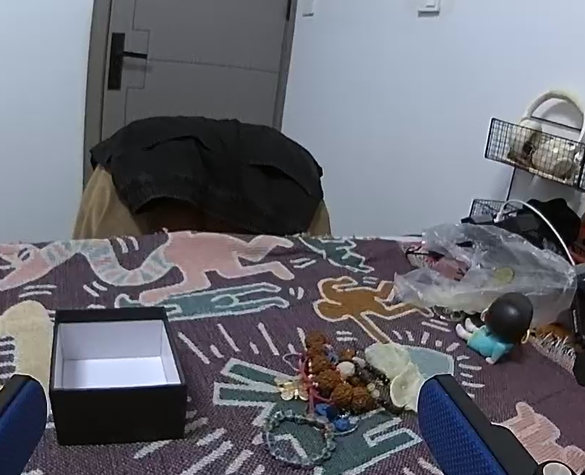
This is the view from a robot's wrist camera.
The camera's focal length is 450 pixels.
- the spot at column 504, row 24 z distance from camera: 99.5 cm.
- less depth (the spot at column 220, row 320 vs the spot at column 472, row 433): The spot at column 472, row 433.
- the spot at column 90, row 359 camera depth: 39.0 cm.
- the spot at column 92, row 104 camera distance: 159.8 cm.
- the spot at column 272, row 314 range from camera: 54.4 cm.
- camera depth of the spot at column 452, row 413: 9.6 cm.
